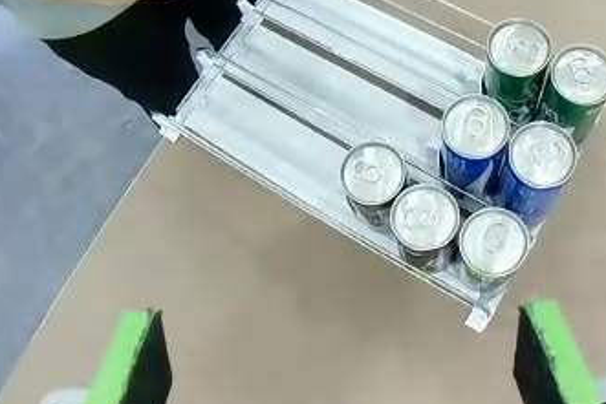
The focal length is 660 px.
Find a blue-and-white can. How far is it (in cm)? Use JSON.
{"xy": [476, 125], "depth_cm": 48.6}
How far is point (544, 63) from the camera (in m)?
0.496
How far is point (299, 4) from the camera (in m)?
0.707
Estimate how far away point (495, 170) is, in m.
0.528
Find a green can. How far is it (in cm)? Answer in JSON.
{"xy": [583, 75], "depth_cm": 48.9}
